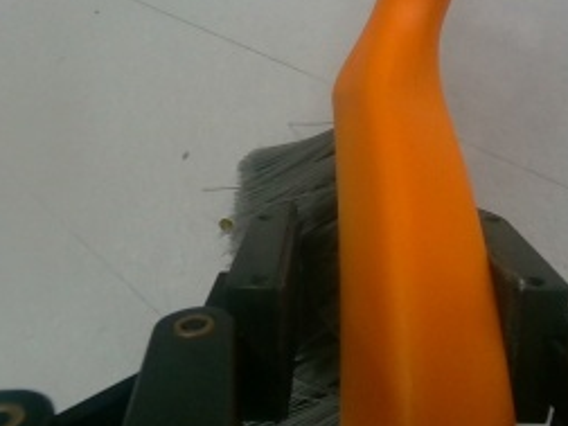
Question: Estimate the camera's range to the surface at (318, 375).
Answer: Somewhere near 105 millimetres.

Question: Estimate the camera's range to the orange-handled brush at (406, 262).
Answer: Somewhere near 78 millimetres.

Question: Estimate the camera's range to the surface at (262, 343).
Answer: Somewhere near 74 millimetres.

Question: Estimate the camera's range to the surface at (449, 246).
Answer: Somewhere near 80 millimetres.

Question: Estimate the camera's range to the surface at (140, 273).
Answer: Somewhere near 160 millimetres.

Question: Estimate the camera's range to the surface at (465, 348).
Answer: Somewhere near 71 millimetres.

